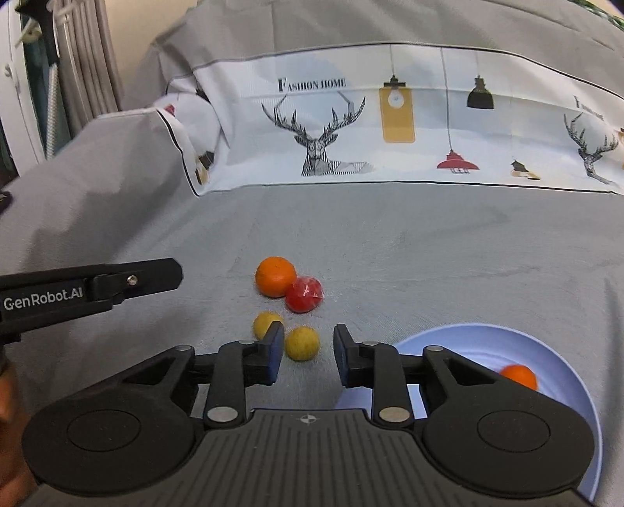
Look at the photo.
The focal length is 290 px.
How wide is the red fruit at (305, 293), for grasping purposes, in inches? About 1.1 in.
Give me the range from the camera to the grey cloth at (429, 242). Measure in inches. About 12.3 in from the camera.
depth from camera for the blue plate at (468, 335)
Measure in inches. Roughly 7.5 in from the viewpoint.
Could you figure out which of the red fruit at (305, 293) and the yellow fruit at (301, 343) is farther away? It's the red fruit.
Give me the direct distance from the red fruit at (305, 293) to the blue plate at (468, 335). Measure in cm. 13.9 cm or so.
